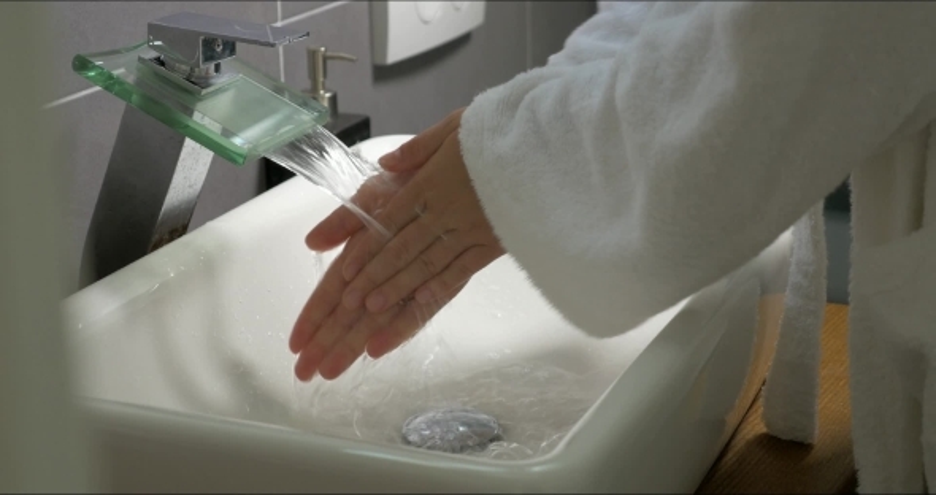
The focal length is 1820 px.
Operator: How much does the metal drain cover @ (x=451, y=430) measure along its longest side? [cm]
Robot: ~6.4 centimeters
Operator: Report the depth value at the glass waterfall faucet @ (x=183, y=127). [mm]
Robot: ~1108 millimeters
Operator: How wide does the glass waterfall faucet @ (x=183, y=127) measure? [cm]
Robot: ~12.4 centimeters
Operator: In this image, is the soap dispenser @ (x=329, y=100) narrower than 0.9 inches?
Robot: nope
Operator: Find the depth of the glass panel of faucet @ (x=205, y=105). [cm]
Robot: ~113.6 centimeters
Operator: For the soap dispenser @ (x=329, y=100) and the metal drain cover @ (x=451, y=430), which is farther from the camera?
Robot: the soap dispenser
